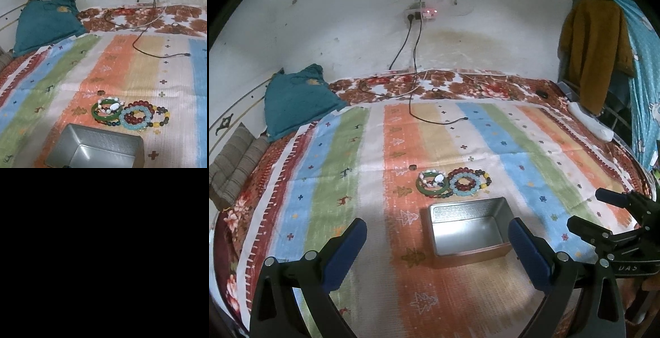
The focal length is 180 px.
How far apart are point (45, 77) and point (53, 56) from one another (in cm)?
16.4

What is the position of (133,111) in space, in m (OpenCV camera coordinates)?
(0.067, 0.062, 0.391)

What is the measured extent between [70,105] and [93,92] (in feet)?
0.248

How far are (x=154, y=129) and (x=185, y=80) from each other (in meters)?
0.195

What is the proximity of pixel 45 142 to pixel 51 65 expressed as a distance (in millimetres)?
387

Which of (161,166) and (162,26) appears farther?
(162,26)

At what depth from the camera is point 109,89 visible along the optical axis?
1.566 feet

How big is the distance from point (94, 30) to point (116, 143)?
2.468 feet

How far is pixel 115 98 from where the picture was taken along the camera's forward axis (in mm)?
437

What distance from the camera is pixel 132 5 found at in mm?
1041

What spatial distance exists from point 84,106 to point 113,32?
0.505 m

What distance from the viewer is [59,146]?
284mm

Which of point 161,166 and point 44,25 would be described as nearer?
point 161,166

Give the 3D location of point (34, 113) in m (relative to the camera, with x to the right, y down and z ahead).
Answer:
(-0.200, 0.072, 0.470)

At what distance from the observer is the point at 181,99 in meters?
0.386

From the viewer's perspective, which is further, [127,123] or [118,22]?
[118,22]

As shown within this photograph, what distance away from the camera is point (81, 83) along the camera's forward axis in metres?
0.520

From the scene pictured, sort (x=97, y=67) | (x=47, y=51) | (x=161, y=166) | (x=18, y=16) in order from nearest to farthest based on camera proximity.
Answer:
(x=161, y=166) < (x=97, y=67) < (x=47, y=51) < (x=18, y=16)

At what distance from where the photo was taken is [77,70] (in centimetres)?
59.5

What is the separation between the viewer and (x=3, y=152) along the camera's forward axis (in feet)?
1.232

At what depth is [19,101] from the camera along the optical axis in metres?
0.540

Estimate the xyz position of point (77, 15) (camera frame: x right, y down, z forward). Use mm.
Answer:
(-190, -458, 1116)

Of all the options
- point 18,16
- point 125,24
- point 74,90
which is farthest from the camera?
point 18,16
